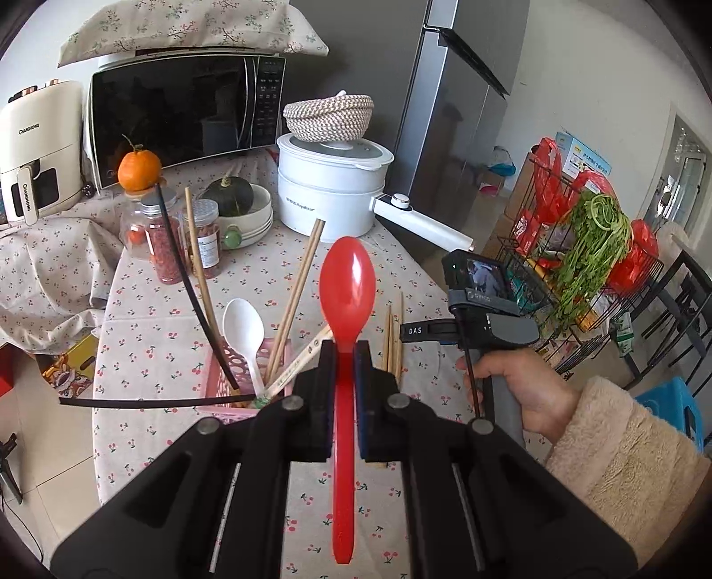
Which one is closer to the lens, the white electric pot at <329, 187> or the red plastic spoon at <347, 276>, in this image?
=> the red plastic spoon
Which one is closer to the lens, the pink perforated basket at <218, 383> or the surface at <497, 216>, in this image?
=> the pink perforated basket at <218, 383>
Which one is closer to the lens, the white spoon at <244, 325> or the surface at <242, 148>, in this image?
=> the white spoon at <244, 325>
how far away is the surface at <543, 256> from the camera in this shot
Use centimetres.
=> 41.0 cm
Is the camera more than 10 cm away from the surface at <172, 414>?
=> yes
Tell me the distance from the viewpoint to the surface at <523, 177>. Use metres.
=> 0.852 m
